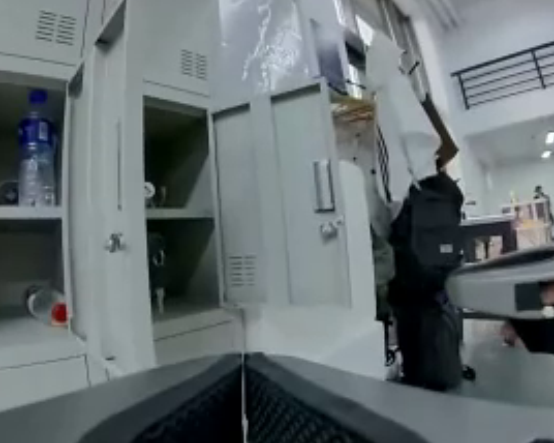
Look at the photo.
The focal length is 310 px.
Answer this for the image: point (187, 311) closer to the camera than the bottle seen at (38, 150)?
No
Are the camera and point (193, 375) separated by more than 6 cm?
Yes
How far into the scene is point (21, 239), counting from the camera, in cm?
62.2 cm
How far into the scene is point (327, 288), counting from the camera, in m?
0.554 m
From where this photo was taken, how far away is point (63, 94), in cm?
48.4 cm
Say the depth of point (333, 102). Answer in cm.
148.3 cm
